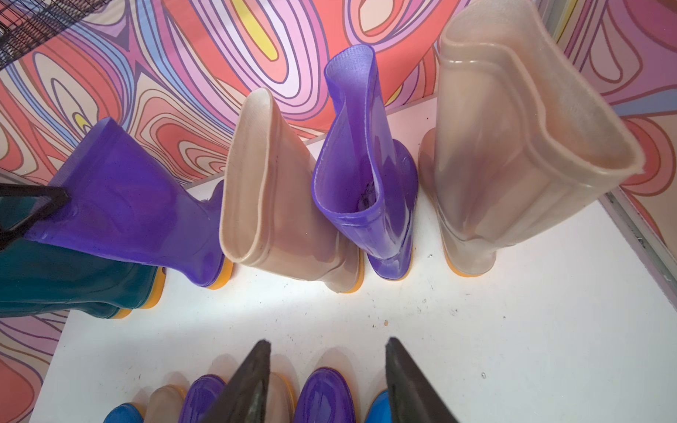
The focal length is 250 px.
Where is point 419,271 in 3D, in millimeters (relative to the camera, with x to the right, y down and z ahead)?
(124, 87, 393)

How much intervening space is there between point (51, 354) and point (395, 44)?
106.7 centimetres

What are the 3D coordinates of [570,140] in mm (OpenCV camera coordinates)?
(129, -37, 143)

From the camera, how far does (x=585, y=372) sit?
29.3cm

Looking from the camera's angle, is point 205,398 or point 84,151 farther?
point 205,398

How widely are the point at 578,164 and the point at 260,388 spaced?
16.6 cm

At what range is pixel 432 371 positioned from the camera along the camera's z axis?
0.334 meters

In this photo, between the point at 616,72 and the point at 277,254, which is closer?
the point at 277,254

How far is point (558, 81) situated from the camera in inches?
6.06

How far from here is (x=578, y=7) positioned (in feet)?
1.283

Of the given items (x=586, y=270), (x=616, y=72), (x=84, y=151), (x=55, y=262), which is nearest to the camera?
(x=84, y=151)

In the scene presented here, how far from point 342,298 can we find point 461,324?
17.5 cm

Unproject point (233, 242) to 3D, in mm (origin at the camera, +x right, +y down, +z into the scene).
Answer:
(-81, 22, 186)

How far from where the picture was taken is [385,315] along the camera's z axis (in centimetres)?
38.1

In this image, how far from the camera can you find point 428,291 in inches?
14.80

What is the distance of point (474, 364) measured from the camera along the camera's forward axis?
325mm

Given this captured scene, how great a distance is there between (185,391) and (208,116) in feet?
1.664

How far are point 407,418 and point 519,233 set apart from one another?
0.180 metres

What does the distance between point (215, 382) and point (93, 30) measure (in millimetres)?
569

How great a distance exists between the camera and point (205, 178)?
0.689 meters

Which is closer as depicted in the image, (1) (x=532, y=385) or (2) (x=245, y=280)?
(1) (x=532, y=385)

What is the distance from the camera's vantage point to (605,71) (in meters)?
0.369

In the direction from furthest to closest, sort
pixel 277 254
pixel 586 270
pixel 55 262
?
pixel 55 262
pixel 586 270
pixel 277 254
